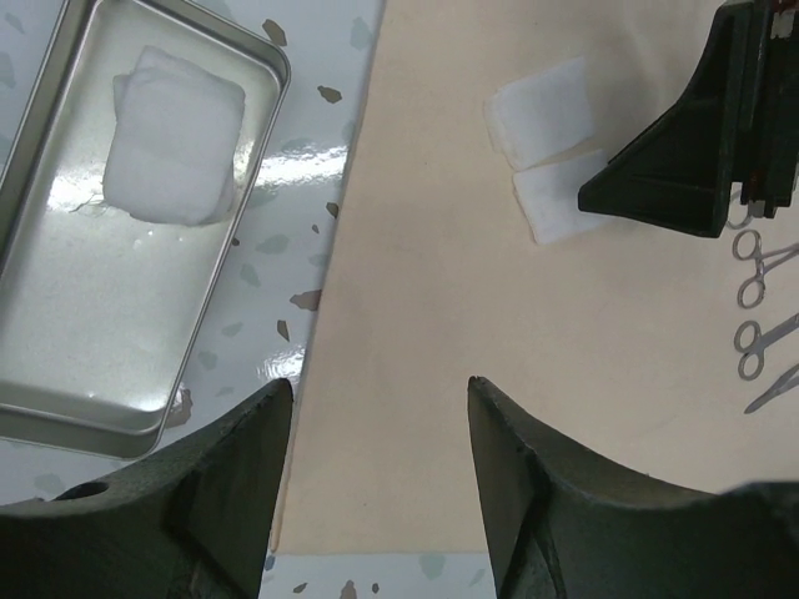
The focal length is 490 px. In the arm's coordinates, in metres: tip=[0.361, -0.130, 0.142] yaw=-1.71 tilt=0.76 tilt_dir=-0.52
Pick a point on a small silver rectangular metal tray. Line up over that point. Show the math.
Small silver rectangular metal tray: at (106, 290)
Where the gripper would land: (312, 315)
Offset right in the image ~ -0.098 m
Offset up in the image ~ 0.018 m
Image right, in the arm's axes = (cos(yaw), sin(yaw)) = (cos(-1.71), sin(-1.71)) = (-0.139, -0.990)
Image up, in the arm's axes = (-sin(yaw), cos(yaw)) = (0.990, -0.139)
Move = offset right * image right + offset up * image up = -0.098 * (-0.139, -0.990) + 0.018 * (0.990, -0.139) = (0.031, 0.095) m
Goal = tip + move = (0.361, -0.130) + (0.031, 0.095) = (0.392, -0.035) m
Length of the move = sqrt(0.031**2 + 0.095**2) = 0.100 m
Already lined up (within 0.02 m)? 0.100 >= 0.02, so no
